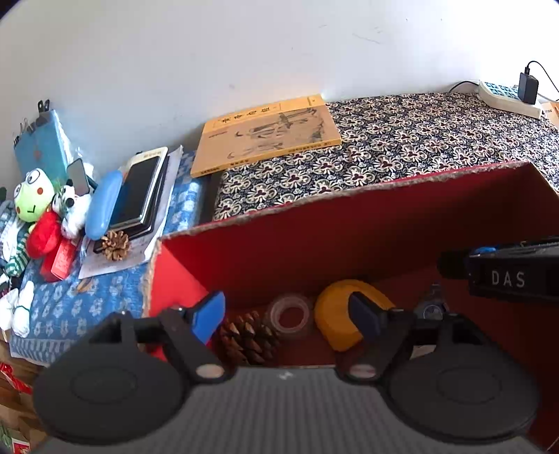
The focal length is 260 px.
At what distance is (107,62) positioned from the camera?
1.130ft

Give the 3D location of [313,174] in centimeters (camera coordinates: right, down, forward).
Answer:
(3.5, -7.8, 34.8)

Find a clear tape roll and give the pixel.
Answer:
[290, 311]

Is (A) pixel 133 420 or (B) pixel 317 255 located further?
(B) pixel 317 255

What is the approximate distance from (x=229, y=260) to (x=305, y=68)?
0.42m

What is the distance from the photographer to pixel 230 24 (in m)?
0.34

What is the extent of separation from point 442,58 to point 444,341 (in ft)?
1.92

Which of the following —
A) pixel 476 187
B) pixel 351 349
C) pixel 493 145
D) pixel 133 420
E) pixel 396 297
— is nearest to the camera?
pixel 133 420

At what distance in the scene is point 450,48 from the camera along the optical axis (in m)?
0.36

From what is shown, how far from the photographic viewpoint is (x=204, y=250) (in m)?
0.17

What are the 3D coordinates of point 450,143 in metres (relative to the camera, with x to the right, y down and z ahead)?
(0.257, -0.141, 0.337)

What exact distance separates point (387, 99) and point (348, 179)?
10.20 inches

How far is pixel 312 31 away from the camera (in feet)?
1.20

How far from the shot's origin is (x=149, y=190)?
397mm

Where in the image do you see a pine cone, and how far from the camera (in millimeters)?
[246,337], 185 millimeters

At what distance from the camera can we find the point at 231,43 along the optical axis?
14.73 inches

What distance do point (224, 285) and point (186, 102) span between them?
0.43 meters

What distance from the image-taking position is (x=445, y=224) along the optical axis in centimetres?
17.9

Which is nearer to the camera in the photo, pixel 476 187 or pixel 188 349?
pixel 188 349
